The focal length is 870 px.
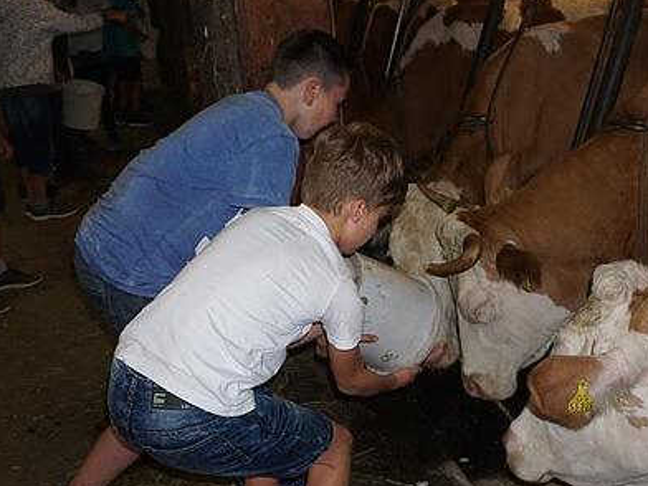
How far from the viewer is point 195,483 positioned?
3.27 meters

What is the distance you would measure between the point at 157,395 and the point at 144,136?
855cm

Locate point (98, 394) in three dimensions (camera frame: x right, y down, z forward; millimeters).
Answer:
(-1016, 689, 4083)

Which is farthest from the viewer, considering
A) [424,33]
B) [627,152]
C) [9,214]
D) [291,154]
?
[9,214]

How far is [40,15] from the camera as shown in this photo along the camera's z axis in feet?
18.7

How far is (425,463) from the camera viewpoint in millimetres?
3299

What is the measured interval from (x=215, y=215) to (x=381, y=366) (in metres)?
0.77

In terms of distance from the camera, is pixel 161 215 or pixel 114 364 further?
pixel 161 215

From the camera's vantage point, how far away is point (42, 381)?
14.0 ft

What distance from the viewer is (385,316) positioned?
278 cm

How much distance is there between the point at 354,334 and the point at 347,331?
0.09ft

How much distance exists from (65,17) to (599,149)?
3.81 m

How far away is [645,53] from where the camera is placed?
419 cm

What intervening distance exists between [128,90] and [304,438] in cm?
913

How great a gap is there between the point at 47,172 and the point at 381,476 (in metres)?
4.54

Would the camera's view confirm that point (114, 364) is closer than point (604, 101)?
Yes

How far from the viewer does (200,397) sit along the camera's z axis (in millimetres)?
2009

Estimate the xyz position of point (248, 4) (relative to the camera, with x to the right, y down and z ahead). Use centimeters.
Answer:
(-28, -92, 346)

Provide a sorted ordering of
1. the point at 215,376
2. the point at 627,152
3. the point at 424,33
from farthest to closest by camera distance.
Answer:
the point at 424,33 → the point at 627,152 → the point at 215,376

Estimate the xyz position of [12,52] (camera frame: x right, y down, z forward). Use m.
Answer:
(-1.94, -1.19, 5.77)

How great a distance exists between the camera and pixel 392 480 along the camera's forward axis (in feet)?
10.5

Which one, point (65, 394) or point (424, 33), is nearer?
point (65, 394)

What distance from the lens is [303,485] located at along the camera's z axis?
311 centimetres
